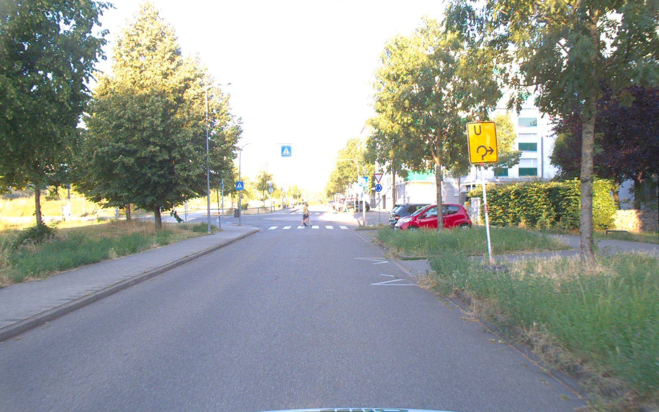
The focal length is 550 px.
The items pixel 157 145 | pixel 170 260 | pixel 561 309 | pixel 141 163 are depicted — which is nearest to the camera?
pixel 561 309

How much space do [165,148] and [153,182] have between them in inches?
66.7

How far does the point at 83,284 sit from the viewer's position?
10.3 meters

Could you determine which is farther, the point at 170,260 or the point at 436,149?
the point at 436,149

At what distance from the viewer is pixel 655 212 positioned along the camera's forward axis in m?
21.7

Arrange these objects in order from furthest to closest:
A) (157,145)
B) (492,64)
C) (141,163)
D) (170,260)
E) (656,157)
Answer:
(141,163)
(157,145)
(656,157)
(170,260)
(492,64)

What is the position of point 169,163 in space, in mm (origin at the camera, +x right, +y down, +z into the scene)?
(-8182, -1821, 27355)

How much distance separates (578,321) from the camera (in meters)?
5.20

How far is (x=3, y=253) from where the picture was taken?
1156cm

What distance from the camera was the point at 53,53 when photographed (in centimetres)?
1026

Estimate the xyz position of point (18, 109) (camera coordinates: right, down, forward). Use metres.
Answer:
(-6.25, -1.76, 10.94)

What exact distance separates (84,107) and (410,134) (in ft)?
44.8

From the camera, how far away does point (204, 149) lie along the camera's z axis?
29.3 metres

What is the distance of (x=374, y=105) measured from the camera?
22040 mm

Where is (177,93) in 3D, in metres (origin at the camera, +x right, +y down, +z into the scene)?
(-7.69, -5.05, 27.00)

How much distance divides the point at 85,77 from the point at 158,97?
54.1 ft

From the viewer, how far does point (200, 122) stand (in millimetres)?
27325

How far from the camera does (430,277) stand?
10.9 metres

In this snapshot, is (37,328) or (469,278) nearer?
(37,328)

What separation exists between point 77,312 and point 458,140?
55.2ft

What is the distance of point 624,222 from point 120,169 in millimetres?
21972

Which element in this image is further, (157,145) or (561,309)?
(157,145)

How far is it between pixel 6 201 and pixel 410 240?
7249 cm
